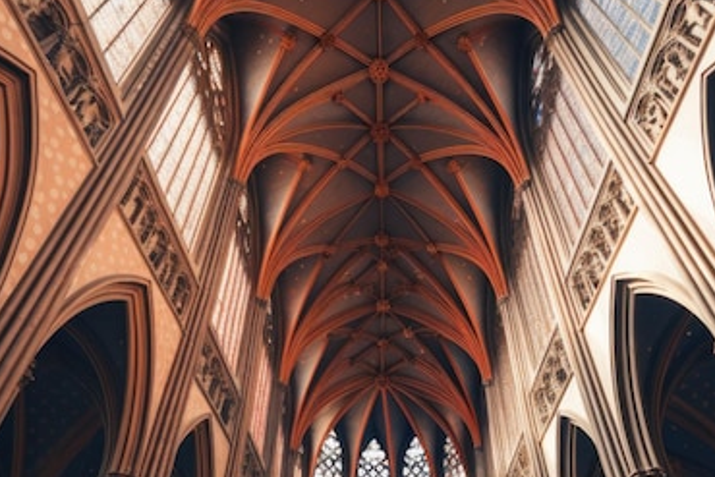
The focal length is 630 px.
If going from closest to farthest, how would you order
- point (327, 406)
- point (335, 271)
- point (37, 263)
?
point (37, 263)
point (335, 271)
point (327, 406)

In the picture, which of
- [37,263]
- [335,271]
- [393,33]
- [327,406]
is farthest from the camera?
[327,406]

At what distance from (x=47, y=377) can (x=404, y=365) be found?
15870 mm

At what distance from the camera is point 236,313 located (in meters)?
16.7

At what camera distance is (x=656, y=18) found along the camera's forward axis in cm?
950

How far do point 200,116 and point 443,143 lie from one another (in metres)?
7.95

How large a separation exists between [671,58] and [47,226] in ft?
28.7

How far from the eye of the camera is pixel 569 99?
1362cm

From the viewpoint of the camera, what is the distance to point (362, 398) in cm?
2801

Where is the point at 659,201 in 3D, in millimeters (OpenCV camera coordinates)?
(4206, -506, 8629)

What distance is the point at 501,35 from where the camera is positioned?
56.8 ft

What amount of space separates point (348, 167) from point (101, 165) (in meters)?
11.7

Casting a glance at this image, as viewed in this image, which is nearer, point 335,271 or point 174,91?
point 174,91

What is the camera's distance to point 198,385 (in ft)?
41.6

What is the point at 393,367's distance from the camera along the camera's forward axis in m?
26.6

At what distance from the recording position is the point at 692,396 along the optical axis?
13519 mm

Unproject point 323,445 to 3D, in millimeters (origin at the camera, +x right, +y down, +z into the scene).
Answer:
(-1435, 8916, 26936)

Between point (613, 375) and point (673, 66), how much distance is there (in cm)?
498

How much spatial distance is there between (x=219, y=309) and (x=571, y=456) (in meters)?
8.54

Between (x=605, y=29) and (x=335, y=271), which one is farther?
(x=335, y=271)

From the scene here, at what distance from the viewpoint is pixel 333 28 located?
56.4 ft

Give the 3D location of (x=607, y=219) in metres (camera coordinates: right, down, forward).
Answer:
(4.30, -0.33, 10.68)

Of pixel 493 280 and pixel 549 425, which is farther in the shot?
pixel 493 280
